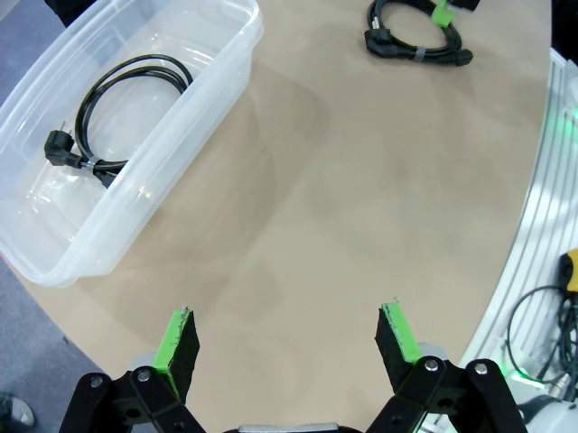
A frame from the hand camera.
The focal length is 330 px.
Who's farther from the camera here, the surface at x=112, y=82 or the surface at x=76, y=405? The surface at x=112, y=82
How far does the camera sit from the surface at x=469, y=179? 357 millimetres
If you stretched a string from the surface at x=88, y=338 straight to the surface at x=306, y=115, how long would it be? 361 millimetres
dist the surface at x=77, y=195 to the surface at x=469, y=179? 470 millimetres
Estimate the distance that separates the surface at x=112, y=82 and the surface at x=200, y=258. 249 millimetres
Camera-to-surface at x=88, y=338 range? 304 millimetres
